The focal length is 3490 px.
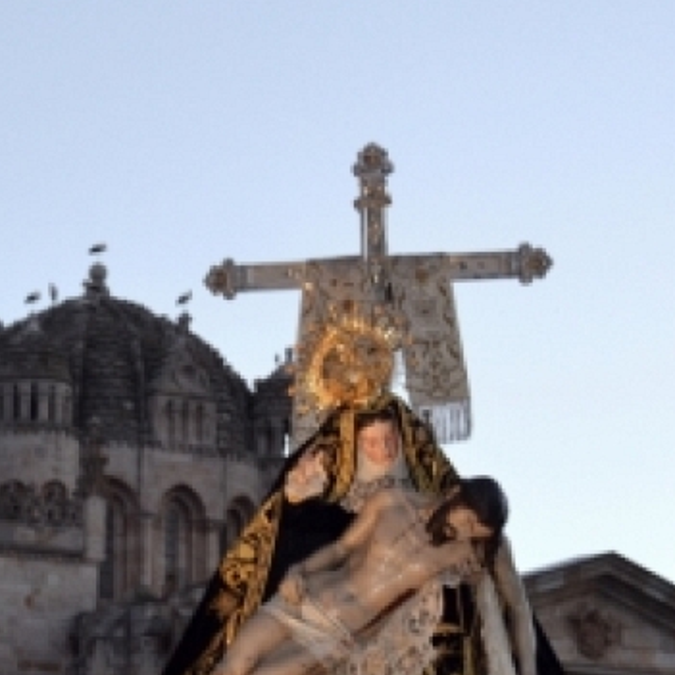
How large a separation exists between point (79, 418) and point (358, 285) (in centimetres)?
5297

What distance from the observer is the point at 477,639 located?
1360cm

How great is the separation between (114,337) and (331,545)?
55.5 meters

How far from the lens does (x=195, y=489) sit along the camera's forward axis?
68.4 meters

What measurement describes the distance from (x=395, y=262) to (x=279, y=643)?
2.05 meters

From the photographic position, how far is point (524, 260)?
579 inches

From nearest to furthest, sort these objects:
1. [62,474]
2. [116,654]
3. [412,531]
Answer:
[412,531] → [116,654] → [62,474]

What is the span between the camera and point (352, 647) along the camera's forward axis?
13.5 m

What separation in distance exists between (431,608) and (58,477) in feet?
169

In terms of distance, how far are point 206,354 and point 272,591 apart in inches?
2246

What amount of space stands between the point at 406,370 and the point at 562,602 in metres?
39.5

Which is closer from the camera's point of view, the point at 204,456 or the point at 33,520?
the point at 33,520

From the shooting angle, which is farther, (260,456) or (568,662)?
(260,456)

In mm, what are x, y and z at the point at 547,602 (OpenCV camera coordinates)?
(3214, 4069, 53469)

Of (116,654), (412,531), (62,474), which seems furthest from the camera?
(62,474)

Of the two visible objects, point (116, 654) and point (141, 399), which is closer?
point (116, 654)

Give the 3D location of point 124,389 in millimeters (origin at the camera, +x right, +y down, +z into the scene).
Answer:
(-4159, 1012, 68064)

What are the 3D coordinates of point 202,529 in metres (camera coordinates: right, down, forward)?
(-2.62, 3.75, 68.05)

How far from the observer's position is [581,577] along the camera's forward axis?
53618 millimetres

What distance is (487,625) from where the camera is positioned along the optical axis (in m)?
13.6

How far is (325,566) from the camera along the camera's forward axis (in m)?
13.8

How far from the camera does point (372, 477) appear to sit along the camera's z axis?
14.1 m

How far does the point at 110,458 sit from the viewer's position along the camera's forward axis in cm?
6707
